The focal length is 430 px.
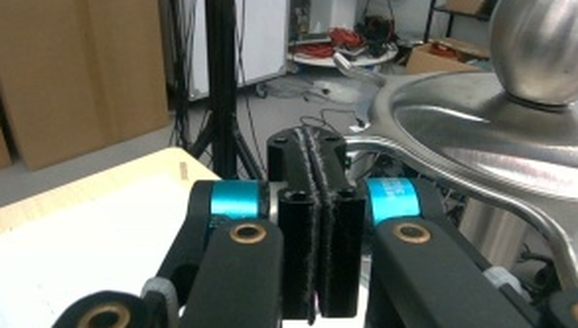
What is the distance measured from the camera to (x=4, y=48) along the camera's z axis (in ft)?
5.391

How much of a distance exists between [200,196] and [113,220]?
0.643 m

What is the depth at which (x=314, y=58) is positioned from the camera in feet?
10.002

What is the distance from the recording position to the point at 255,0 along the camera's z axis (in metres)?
2.470

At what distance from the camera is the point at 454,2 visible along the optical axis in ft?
9.974

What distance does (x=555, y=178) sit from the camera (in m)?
0.097

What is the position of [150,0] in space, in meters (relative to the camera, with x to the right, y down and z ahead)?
(-0.668, -0.786, 1.993)

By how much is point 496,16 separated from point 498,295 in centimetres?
7.8

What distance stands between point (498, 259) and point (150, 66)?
2203 mm

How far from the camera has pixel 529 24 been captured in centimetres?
10.4

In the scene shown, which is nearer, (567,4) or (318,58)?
(567,4)

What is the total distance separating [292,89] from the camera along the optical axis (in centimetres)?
289.8

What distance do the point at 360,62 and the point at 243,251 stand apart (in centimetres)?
312.8

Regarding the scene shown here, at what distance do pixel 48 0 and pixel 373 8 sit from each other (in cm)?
263.5

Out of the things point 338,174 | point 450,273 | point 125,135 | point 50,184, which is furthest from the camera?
point 125,135

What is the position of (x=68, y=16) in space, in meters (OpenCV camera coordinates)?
(-0.957, -0.636, 1.762)

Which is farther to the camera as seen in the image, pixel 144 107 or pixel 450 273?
pixel 144 107

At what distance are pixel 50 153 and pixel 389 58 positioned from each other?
7.767 feet

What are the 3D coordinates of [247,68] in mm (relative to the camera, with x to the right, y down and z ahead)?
(-263, -598, 2646)

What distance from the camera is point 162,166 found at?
0.835 meters

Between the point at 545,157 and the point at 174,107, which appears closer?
the point at 545,157

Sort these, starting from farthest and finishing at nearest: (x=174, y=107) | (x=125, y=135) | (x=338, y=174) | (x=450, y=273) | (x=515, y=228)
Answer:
(x=174, y=107), (x=125, y=135), (x=515, y=228), (x=338, y=174), (x=450, y=273)

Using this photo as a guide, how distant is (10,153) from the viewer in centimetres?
196.1
